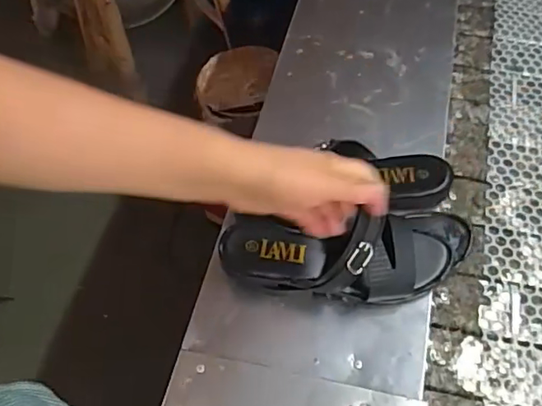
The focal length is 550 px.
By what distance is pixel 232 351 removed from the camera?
21.53 inches

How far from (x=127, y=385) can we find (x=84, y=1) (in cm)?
108.4

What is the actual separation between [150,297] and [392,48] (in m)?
0.942

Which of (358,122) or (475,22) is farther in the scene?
(475,22)

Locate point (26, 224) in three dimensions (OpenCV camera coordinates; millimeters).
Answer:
(-579, 52, 1313)

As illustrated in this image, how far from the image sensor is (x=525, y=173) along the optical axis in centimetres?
67.0

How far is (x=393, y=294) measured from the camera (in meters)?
0.539

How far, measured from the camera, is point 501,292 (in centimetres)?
58.7

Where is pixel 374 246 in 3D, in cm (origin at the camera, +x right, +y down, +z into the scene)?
(10.2, 4.3, 53.3)

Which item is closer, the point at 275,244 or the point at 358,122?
the point at 275,244

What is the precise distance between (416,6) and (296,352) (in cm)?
56.5

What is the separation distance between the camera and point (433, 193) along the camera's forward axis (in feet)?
1.989

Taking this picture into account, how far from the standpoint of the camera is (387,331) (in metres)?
0.549

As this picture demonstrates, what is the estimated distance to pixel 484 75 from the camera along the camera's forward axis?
0.769 meters

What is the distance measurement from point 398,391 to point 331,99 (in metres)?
0.382

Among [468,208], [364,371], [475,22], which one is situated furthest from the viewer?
[475,22]

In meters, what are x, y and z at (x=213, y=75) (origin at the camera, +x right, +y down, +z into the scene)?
(-0.139, -0.309, 1.322)

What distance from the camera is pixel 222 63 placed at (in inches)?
52.12

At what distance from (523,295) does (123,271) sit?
42.66 inches

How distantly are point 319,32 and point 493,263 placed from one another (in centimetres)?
43.0

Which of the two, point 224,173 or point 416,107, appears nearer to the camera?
point 224,173

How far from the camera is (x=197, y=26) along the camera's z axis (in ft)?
6.403

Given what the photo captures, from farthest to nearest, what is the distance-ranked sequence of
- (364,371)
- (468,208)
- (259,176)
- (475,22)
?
(475,22), (468,208), (364,371), (259,176)
